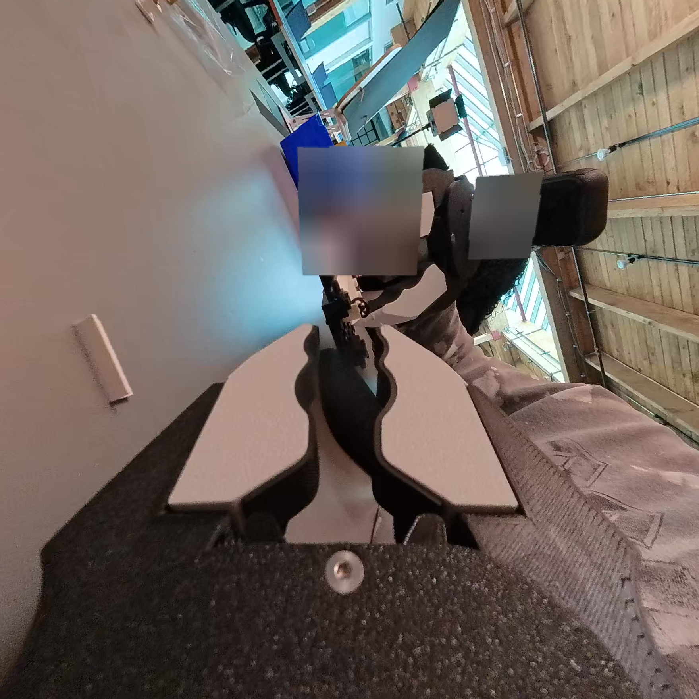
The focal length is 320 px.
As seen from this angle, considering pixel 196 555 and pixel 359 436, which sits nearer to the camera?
pixel 196 555

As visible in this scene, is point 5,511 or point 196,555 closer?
point 196,555

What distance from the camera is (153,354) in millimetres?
148

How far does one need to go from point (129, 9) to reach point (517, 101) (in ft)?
18.156

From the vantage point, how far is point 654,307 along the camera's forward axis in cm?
369.9

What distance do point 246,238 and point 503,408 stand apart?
1.239 ft

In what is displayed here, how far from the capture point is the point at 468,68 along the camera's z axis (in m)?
4.929

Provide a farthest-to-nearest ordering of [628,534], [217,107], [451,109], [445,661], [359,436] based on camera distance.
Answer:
[451,109] > [217,107] > [359,436] > [628,534] > [445,661]

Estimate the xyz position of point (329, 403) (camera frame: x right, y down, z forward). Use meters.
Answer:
(-0.020, 0.054, 0.313)

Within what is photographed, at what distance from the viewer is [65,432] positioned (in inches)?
4.06

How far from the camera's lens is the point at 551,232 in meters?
0.215

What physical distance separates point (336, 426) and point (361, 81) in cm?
98.2

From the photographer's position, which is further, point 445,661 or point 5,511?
point 5,511

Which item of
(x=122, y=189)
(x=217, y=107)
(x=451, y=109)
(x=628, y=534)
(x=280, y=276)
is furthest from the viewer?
(x=451, y=109)

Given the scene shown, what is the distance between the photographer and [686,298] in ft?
10.898

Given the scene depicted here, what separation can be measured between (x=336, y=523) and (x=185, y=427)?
21.0cm

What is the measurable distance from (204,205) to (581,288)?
5829 mm

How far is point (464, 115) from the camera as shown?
2.873m

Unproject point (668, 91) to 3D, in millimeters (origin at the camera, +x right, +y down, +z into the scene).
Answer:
(2656, -2143, 2691)

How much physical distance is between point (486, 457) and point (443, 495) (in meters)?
0.015

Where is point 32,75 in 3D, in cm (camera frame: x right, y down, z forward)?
(-14.4, -12.4, 14.6)

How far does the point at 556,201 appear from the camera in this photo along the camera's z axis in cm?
20.5

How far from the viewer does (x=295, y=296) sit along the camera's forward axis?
37.3 cm
